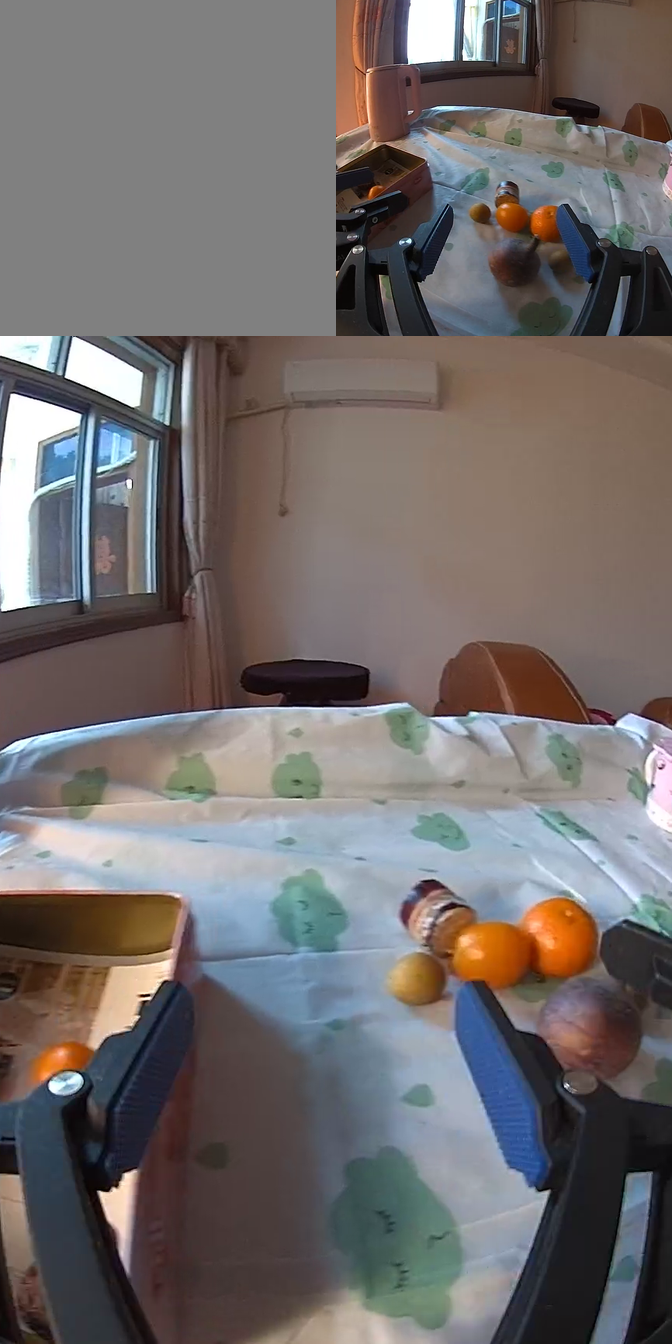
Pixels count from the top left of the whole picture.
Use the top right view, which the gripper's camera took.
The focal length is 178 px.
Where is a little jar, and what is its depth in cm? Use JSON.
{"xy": [507, 192], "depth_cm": 22.6}
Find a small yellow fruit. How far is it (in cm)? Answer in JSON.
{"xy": [480, 212], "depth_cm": 21.2}
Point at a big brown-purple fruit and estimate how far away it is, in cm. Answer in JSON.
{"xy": [515, 262], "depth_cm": 13.1}
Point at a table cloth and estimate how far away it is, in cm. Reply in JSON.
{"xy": [588, 168], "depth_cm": 34.1}
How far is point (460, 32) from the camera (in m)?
1.231
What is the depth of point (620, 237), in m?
0.183
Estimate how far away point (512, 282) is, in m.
0.125
